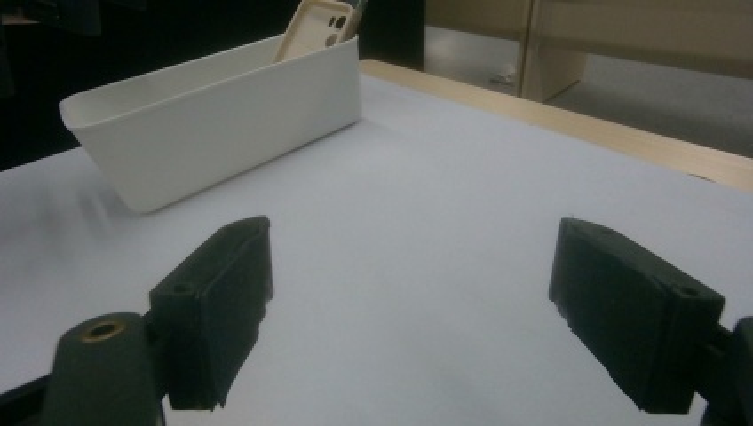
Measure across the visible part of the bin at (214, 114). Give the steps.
Physical size ≈ 26.1 cm
Opposite edges: (94, 160), (357, 52)
Size in the image = √((357 − 94)² + (160 − 52)²) = 284 px
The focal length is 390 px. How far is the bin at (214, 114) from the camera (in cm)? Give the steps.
Depth = focal length × physical size ÷ size in the image = 390 × 26.1 ÷ 284 = 35.8 cm
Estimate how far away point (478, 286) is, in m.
0.255
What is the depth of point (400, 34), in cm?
119.9
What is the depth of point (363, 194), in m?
0.345
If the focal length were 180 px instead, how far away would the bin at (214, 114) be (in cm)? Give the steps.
Depth = focal length × physical size ÷ size in the image = 180 × 26.1 ÷ 284 = 16.5 cm
